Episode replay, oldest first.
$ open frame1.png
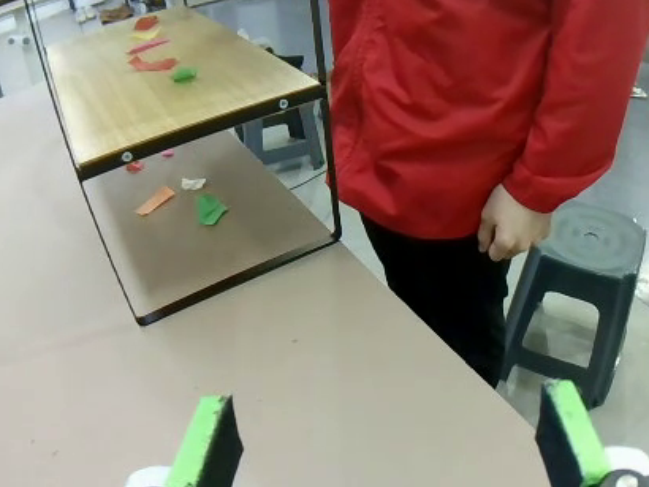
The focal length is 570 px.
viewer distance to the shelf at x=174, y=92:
46.8 cm.
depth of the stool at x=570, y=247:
117.3 cm.
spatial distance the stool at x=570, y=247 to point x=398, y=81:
74.4 cm.
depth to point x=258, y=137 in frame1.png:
226.3 cm.
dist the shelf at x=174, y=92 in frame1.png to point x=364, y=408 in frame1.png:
30.3 cm.
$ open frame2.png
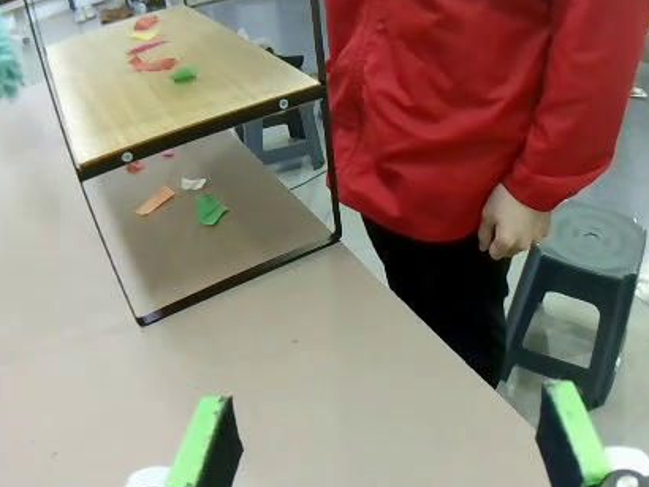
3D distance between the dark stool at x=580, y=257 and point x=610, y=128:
71.5 cm.
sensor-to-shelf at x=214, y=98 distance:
44.9 cm.
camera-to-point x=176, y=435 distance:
39.1 cm.
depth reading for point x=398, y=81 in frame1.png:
62.1 cm.
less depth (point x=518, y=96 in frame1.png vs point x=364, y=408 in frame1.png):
Point x=364, y=408 in frame1.png.
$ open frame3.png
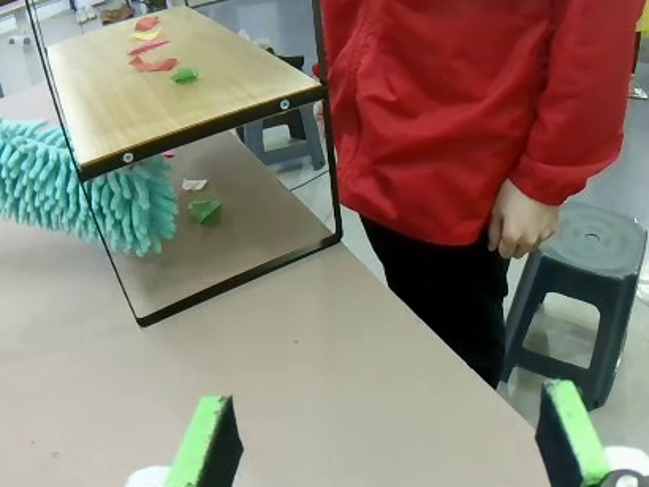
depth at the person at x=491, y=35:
50.8 cm.
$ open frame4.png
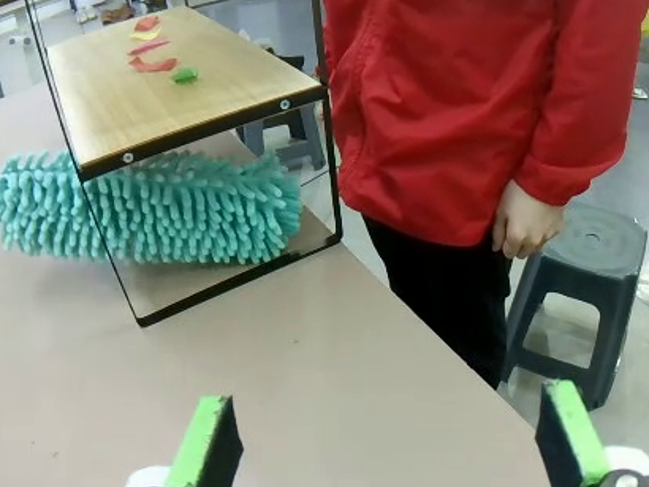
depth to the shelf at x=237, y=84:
47.0 cm.
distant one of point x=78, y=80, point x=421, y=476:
Point x=78, y=80.
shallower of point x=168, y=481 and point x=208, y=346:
Point x=168, y=481.
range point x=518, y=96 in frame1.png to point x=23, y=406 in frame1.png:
55.9 cm.
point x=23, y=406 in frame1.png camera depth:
41.7 cm.
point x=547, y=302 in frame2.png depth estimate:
155.5 cm.
